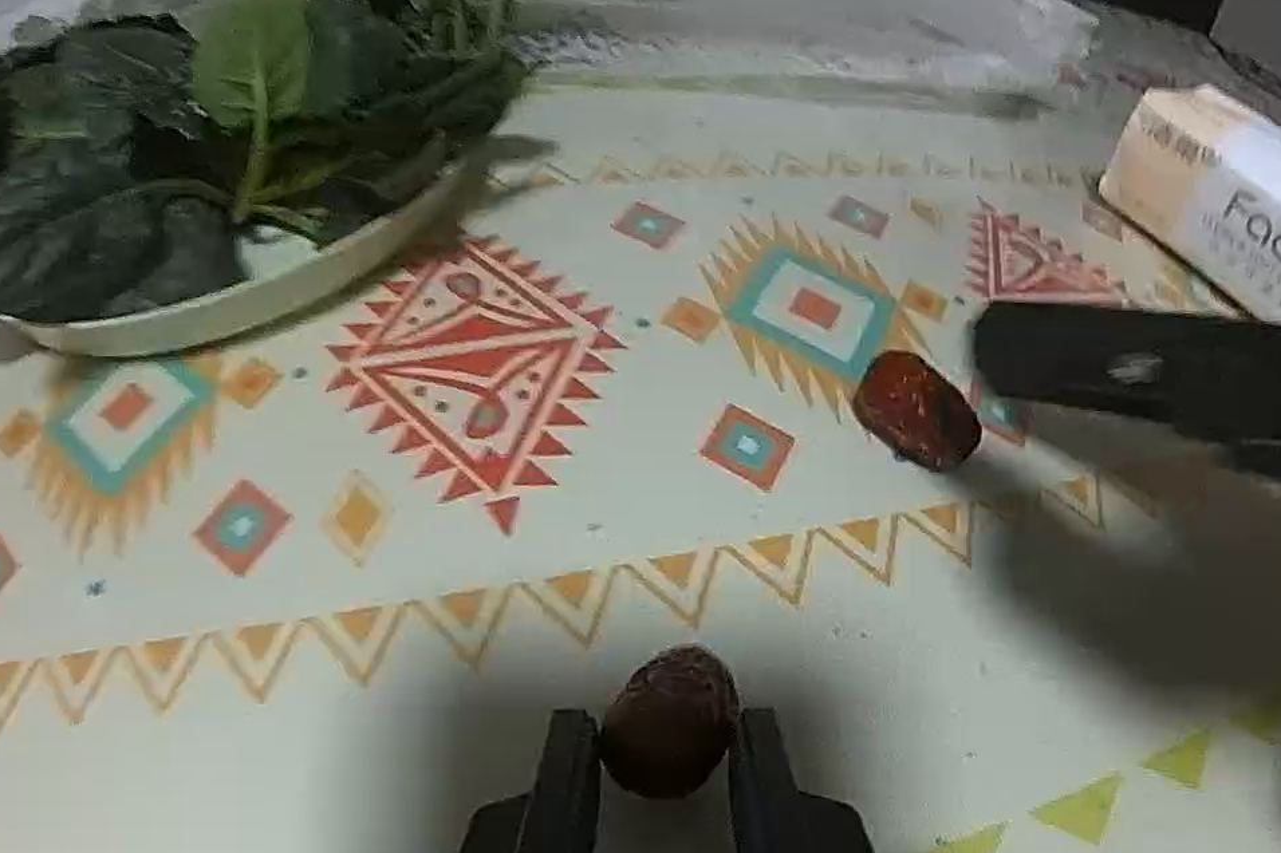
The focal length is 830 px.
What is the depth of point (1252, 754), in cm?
14.5
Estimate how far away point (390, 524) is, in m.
0.160
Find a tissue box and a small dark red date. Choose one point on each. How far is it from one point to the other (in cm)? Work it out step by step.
Tissue box: at (1262, 213), depth ≈ 22.0 cm
Small dark red date: at (906, 401), depth ≈ 17.4 cm
Gap in the image plane ≈ 17.8 cm
Depth gap = 22.0 - 17.4 = 4.6 cm
Distance = √(gap in the image plane² + depth gap²) = √(17.8² + 4.6²) = 18.4 cm
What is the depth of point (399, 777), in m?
0.130
